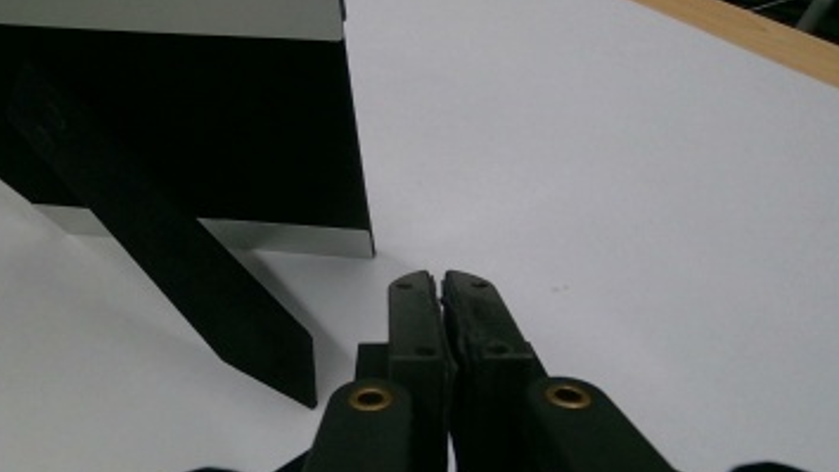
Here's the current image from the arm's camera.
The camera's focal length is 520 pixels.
Input: Length of the black wedge-shaped easel stand located at (259,340) (longest side)? Roughly is fine.
Output: 14 centimeters
Input: Check whether the black wedge-shaped easel stand located at (259,340) measures more than 5 centimeters from side to side.
Output: no
Input: Depth of the black wedge-shaped easel stand located at (259,340) from the viewer? Roughly is fine.
Output: 17 centimeters
